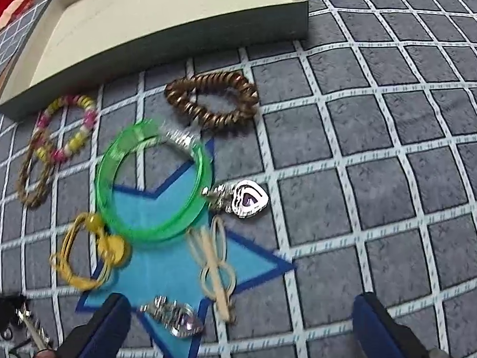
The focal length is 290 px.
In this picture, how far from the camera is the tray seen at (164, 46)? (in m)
~0.173 metres
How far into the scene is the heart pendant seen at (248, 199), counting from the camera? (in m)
~0.152 metres
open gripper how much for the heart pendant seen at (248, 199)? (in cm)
~2.0 centimetres
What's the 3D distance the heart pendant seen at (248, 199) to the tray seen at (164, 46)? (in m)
~0.126 metres
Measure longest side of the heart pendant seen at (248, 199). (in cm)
~3.2 centimetres
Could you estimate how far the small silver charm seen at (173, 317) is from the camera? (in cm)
~14.5 centimetres
